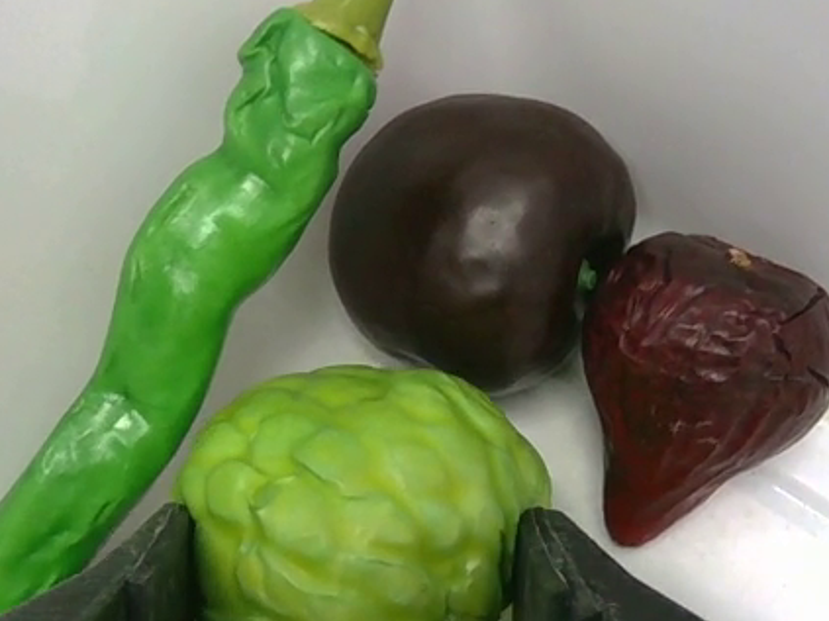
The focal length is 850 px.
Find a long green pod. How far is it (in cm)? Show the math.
Location: (224, 226)
Edge pixels: (121, 267), (228, 327)
Apparent size = sqrt((228 - 121)^2 + (327 - 267)^2) = 123 px
Real size ≈ 2.1 cm
Depth = focal length * real size / apparent size = 850 * 2.1 / 123 = 14.5 cm
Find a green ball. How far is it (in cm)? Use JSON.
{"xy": [361, 480], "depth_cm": 12.8}
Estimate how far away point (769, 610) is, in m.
0.18
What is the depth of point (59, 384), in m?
0.16
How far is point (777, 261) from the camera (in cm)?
17.5
